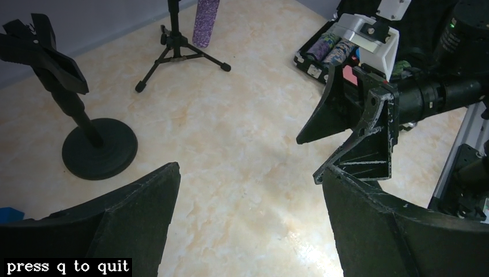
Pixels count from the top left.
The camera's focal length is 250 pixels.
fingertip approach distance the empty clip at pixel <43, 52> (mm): 117
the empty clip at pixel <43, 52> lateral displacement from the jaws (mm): left by 182
